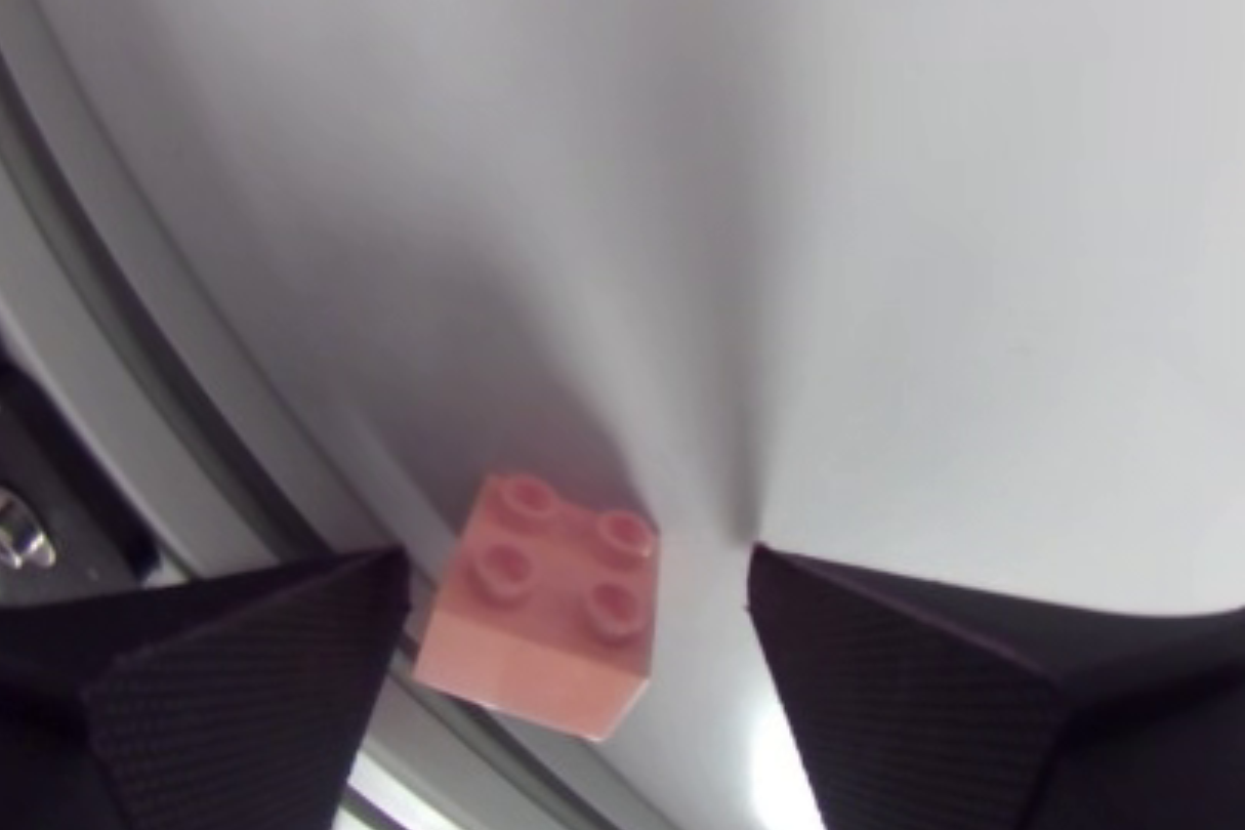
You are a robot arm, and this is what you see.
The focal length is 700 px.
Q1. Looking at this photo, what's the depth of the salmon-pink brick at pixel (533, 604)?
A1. 9.3 centimeters

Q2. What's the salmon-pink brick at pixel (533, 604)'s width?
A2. 3.1 centimeters

